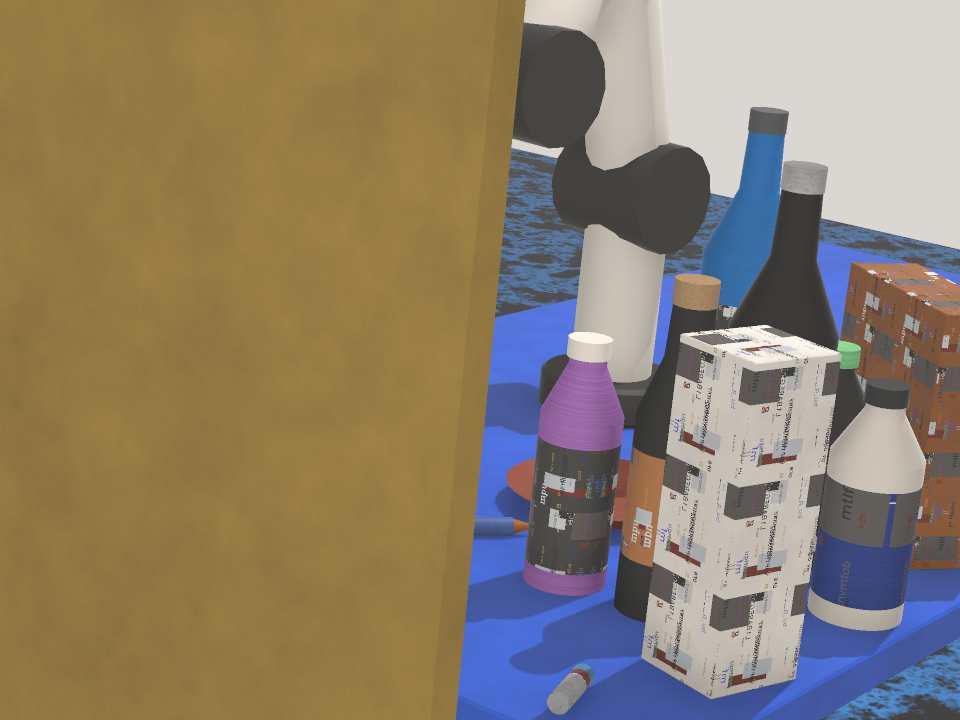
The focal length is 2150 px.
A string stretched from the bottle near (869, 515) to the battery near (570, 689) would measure 0.27 m.
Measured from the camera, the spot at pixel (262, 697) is 1.08 m away.
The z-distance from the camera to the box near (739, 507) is 1.29 m.
